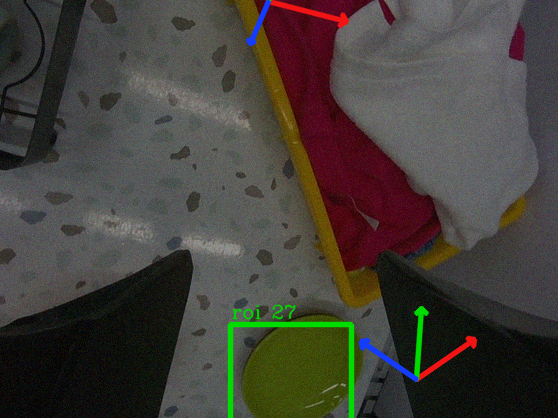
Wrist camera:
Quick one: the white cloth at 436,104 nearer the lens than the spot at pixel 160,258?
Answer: Yes.
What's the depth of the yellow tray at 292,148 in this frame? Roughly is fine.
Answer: 29 cm.
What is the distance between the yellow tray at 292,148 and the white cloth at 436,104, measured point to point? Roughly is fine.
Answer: 12 cm.
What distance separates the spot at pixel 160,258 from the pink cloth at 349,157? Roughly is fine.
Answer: 21 cm.
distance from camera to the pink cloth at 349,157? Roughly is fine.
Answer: 31 cm.
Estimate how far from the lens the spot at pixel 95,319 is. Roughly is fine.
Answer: 8 cm.
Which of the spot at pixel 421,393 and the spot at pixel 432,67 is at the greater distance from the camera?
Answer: The spot at pixel 432,67.
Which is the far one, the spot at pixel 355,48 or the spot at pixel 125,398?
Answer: The spot at pixel 355,48.
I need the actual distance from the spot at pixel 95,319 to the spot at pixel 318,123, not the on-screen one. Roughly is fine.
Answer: 24 cm.
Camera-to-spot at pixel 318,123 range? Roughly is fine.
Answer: 28 cm.
